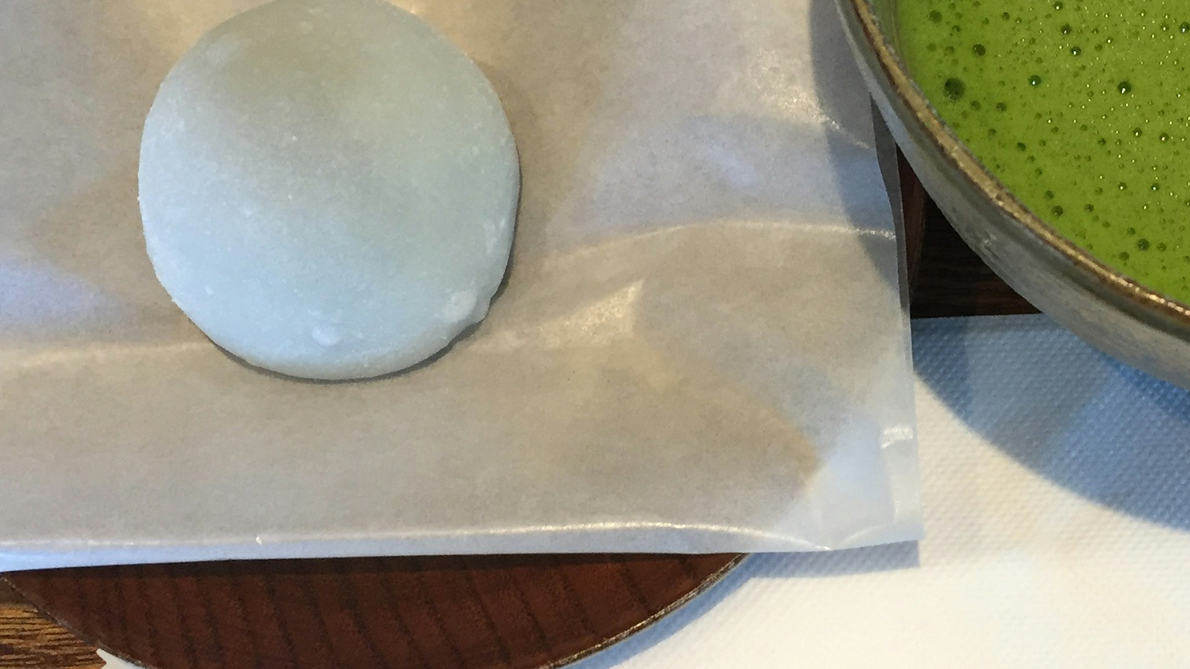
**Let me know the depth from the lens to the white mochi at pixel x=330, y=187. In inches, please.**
7.8 inches

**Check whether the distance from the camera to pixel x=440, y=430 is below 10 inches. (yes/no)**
yes

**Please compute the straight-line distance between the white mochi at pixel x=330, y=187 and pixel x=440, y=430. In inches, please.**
1.2 inches

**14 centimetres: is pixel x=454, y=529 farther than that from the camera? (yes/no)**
yes

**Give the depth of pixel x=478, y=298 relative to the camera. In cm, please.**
20.6 centimetres

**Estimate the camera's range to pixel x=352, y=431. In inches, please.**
7.9 inches

